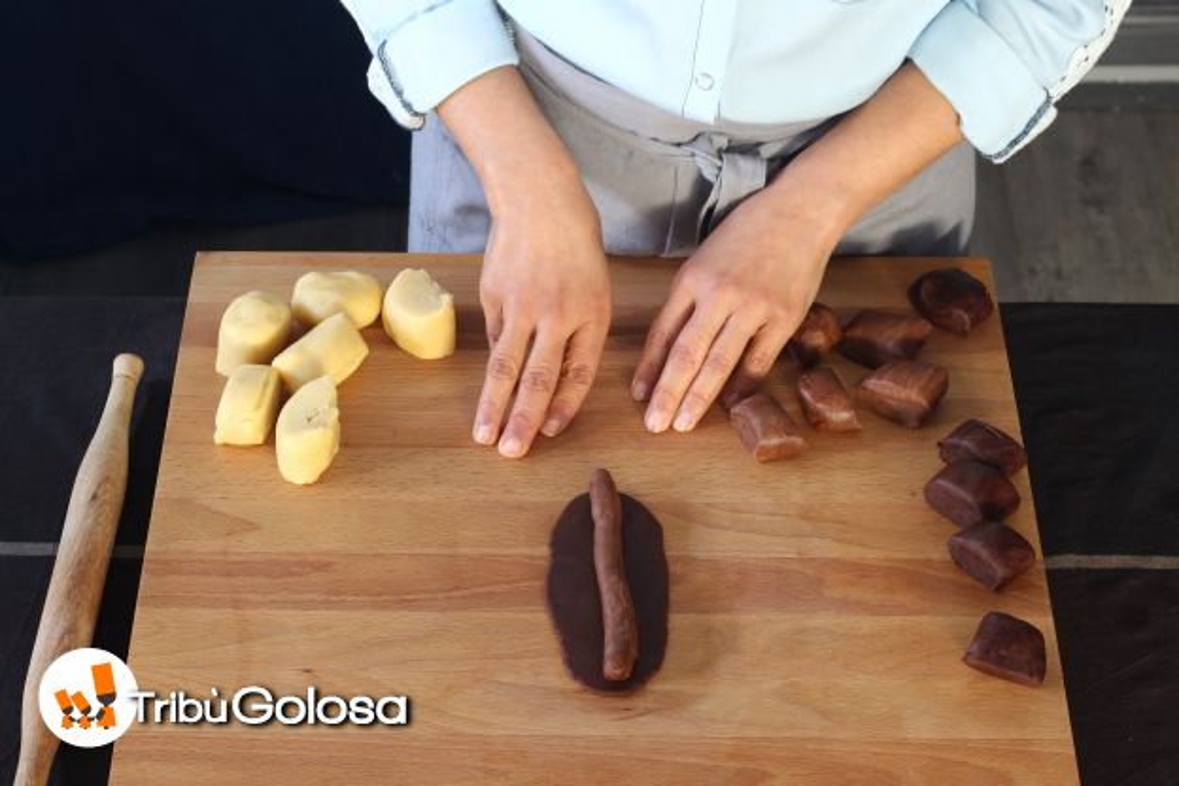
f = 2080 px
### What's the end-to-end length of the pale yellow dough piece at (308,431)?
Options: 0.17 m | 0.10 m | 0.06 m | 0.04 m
0.06 m

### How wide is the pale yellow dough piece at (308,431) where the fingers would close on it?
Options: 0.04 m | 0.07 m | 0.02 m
0.04 m

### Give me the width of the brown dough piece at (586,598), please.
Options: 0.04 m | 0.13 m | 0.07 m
0.07 m

